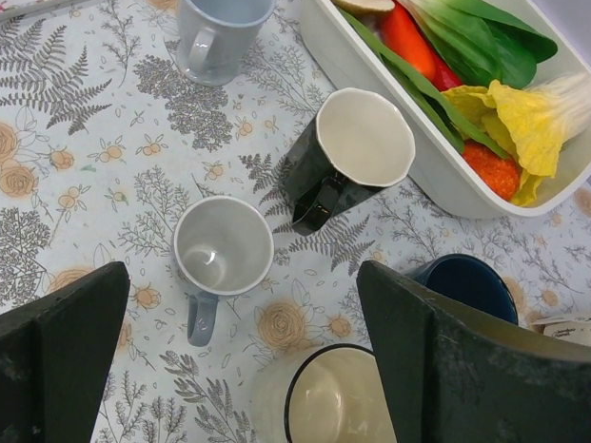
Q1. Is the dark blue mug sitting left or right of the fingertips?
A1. Pretty sure it's right.

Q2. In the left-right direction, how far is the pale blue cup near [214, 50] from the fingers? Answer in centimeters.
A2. 2.6 cm left, more or less.

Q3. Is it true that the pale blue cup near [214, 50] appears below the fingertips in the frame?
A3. No.

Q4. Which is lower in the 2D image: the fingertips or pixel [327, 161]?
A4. The fingertips are lower in the 2D image.

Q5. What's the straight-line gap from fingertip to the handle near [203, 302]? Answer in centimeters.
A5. About 13.6 cm straight-line.

